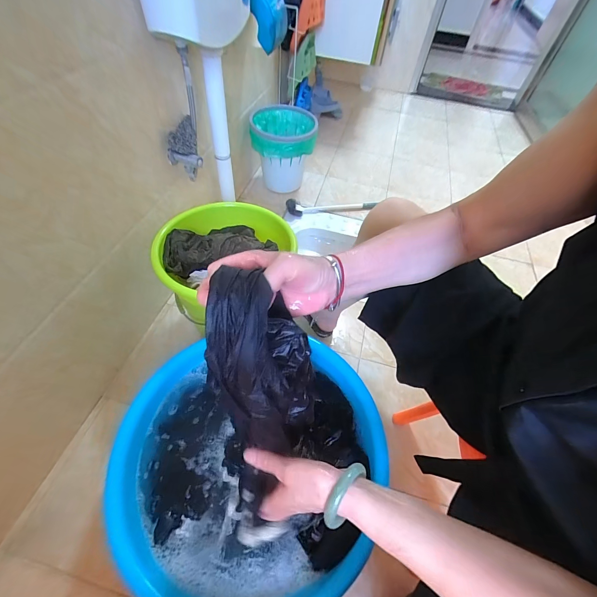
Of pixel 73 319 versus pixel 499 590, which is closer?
pixel 499 590

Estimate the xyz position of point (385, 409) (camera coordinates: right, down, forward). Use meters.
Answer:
(0.236, 0.297, 0.794)

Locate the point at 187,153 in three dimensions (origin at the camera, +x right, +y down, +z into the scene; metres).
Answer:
(-0.279, -0.366, 0.744)

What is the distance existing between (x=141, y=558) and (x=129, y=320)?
504mm

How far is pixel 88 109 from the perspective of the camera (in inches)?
20.34

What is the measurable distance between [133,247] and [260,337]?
63.2cm

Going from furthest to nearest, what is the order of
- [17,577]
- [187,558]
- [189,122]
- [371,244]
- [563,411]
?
[189,122] > [17,577] > [187,558] > [371,244] > [563,411]

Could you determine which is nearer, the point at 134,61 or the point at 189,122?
the point at 134,61

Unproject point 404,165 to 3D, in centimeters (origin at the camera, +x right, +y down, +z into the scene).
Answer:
(56.1, -70.0, 153.9)

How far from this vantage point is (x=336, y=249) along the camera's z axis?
122.2 cm

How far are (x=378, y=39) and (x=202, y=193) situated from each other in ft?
4.661

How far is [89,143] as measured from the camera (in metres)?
0.532

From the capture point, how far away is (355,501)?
293mm

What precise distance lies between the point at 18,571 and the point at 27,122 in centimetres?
76.7

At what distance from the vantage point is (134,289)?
2.508 feet

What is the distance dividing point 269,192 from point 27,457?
1.129 meters

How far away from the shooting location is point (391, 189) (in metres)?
1.448

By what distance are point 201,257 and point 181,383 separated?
0.285 metres

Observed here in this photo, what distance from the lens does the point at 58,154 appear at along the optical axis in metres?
0.481

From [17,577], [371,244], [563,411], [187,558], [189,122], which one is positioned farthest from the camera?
[189,122]

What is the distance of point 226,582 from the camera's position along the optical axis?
0.474 metres

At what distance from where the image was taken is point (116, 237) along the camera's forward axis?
66.2cm

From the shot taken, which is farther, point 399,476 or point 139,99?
point 399,476
